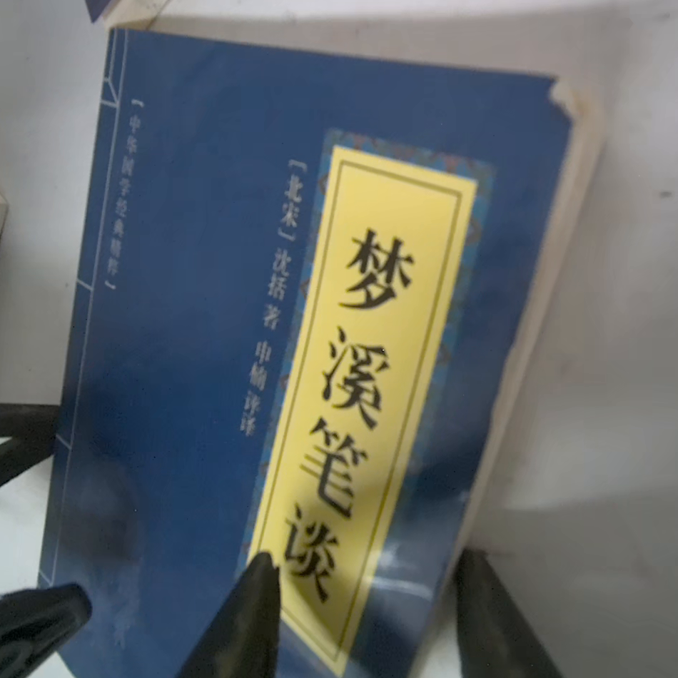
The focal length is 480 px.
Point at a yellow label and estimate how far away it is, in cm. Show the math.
Position in the image: (395, 212)
Edge pixels: (306, 643), (406, 163)
Span in the image = sqrt((406 - 306)**2 + (643 - 163)**2) = 490 px
Actual span ~ 9.4 cm
Distance from the camera = focal length * actual span / span in the image = 480 * 9.4 / 490 = 9.2 cm
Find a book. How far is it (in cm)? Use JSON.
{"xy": [334, 209], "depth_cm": 9.4}
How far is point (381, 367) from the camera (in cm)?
9.1
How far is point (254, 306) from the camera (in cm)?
10.6
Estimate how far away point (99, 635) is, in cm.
14.1
